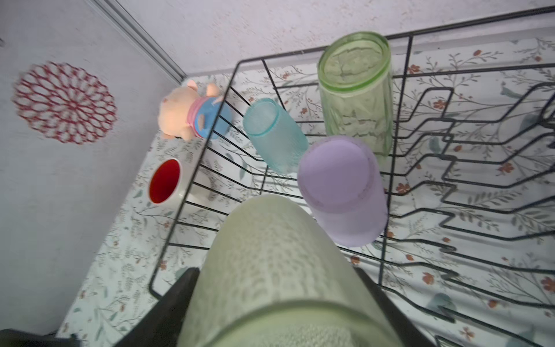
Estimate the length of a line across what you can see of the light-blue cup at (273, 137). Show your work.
Actual size ≈ 6.4 cm
Edges: (257, 151), (294, 121)
Size in the image = √((294 - 257)² + (151 - 121)²) = 48 px
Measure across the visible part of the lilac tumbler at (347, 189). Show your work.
Actual size ≈ 5.5 cm
Edges: (311, 208), (380, 174)
Size in the image = √((380 - 311)² + (208 - 174)²) = 77 px
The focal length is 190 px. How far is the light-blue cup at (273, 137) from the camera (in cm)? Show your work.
Depth = focal length · actual size / size in the image = 190 · 6.4 / 48 = 25.3 cm
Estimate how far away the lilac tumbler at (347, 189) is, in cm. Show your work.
Depth = focal length · actual size / size in the image = 190 · 5.5 / 77 = 13.6 cm
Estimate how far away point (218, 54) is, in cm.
53.8
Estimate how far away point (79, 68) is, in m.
0.462
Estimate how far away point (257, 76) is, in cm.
47.7
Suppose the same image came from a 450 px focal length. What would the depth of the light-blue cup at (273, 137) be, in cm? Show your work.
Depth = focal length · actual size / size in the image = 450 · 6.4 / 48 = 60.0 cm
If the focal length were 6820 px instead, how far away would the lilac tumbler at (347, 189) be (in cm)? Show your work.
Depth = focal length · actual size / size in the image = 6820 · 5.5 / 77 = 487.1 cm
